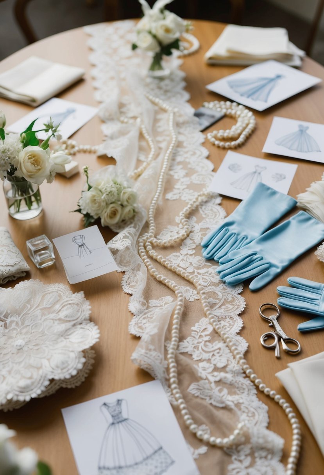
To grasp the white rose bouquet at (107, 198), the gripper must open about 0.12 meters.
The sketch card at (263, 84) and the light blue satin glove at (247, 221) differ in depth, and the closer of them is the light blue satin glove.
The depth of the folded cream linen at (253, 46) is 1.71 meters.
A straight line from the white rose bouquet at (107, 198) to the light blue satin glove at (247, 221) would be 0.27 meters long.
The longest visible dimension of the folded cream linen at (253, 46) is 0.24 meters.
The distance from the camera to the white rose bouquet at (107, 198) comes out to 1.25 meters.
